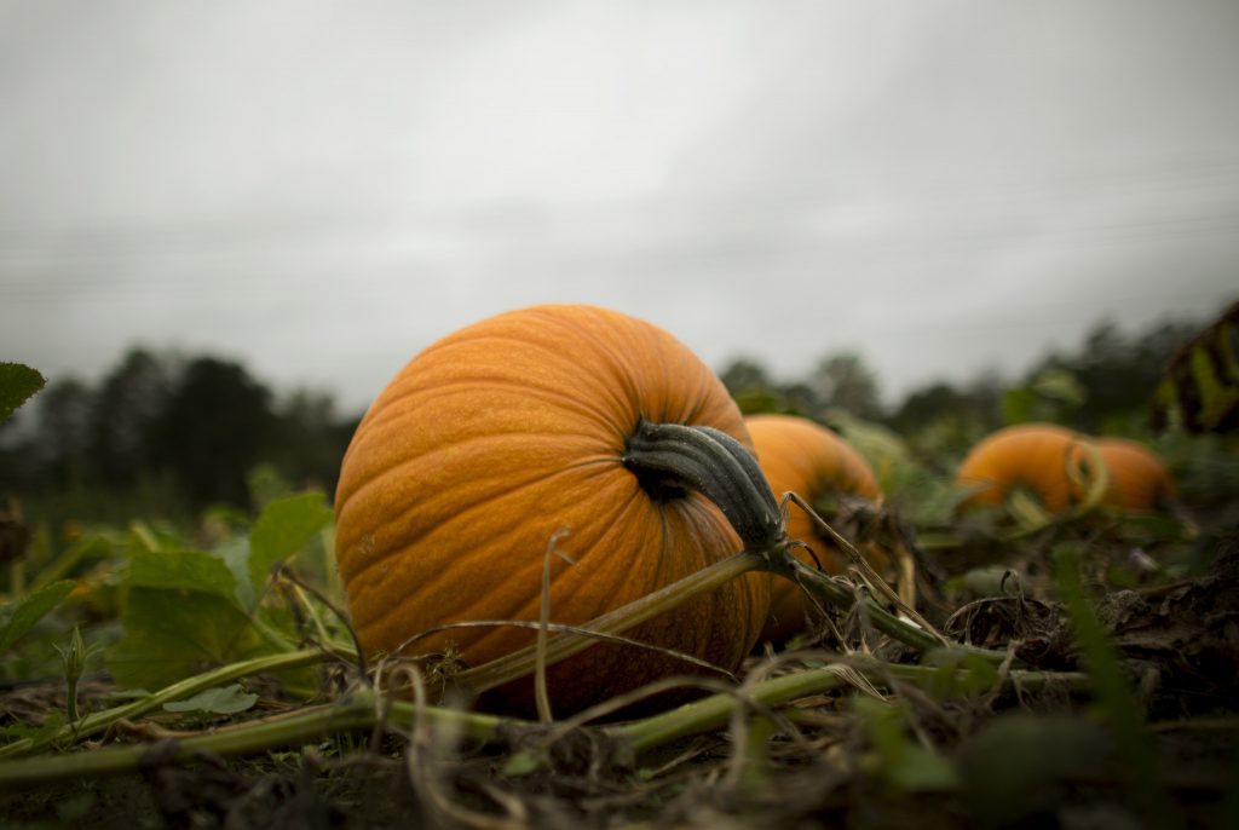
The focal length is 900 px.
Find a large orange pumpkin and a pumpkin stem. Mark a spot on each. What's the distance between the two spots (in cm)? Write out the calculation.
Large orange pumpkin: pixel (536, 480), depth ≈ 56.6 cm
Pumpkin stem: pixel (708, 476), depth ≈ 54.7 cm
Difference in the image plane ≈ 10.5 cm
Depth difference = 56.6 - 54.7 = 1.9 cm
Straight-line distance = √(difference in the image plane² + depth difference²) = √(10.5² + 1.9²) = 10.7 cm
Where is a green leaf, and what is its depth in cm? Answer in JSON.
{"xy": [177, 637], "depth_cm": 70.5}
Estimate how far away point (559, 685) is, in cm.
55.9
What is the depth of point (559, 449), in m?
0.573
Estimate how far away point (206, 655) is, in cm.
72.7
